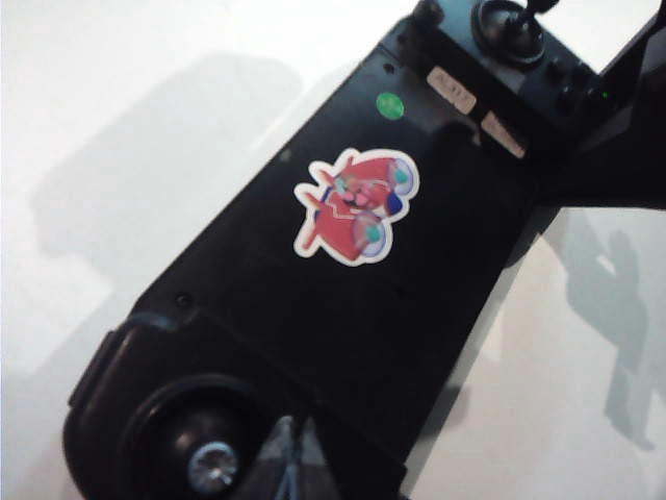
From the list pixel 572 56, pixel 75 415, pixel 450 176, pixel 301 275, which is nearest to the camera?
pixel 75 415

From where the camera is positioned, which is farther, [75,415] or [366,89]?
[366,89]

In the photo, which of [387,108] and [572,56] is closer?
[387,108]

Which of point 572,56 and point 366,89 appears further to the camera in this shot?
point 572,56

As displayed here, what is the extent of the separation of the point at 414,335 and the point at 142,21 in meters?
0.141

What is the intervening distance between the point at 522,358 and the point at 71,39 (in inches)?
7.82

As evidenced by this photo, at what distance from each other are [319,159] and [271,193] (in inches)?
0.79

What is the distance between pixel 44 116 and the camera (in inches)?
5.71

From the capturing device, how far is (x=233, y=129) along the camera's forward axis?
16.7 cm

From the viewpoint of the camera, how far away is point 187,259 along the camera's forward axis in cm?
12.4

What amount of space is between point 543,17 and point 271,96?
0.539 ft

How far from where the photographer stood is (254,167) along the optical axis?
0.166 m

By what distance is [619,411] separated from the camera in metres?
0.201

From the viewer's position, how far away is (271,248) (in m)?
0.132

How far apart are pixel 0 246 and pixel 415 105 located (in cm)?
13.5

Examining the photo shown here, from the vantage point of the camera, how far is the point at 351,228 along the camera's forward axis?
0.467 feet

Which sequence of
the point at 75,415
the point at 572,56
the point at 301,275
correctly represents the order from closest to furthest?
the point at 75,415
the point at 301,275
the point at 572,56

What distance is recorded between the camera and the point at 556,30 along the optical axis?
0.250 m

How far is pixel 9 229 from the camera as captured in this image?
0.438 feet

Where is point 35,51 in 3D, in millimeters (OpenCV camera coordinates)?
(-96, -63, 149)

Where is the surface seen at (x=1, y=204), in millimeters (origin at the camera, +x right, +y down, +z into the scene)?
(-97, -13, 134)

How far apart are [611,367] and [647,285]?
1.96 inches

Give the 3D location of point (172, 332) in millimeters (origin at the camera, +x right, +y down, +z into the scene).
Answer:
(-39, 19, 109)
